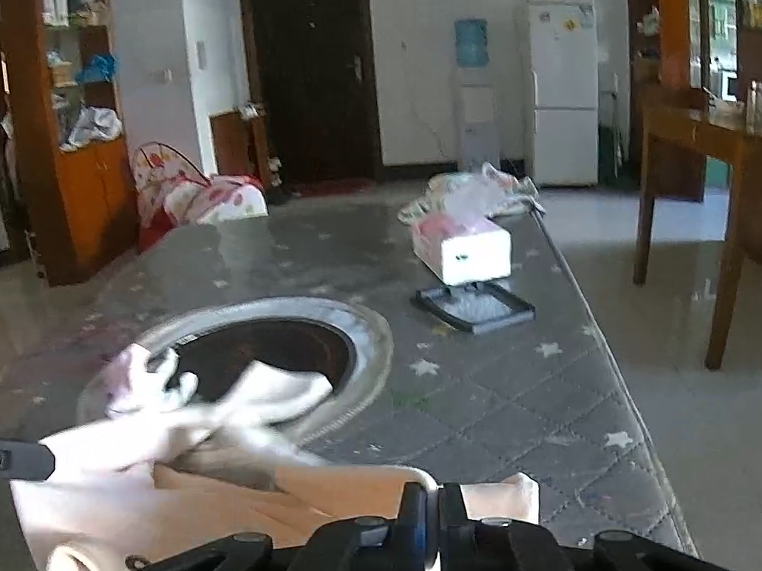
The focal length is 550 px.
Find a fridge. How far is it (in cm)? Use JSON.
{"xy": [562, 29], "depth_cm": 321.9}
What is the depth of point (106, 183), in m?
3.034
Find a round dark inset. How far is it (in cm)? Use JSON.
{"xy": [216, 356], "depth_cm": 52.3}
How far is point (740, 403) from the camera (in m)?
1.471
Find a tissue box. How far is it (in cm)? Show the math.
Position in the image: (463, 252)
Opposite edges: (461, 221), (461, 284)
Size in the image = 284 - 221 = 63 px
Real size: about 7.3 cm
Depth = focal length * real size / size in the image = 550 * 7.3 / 63 = 63.7 cm
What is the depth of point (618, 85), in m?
3.697
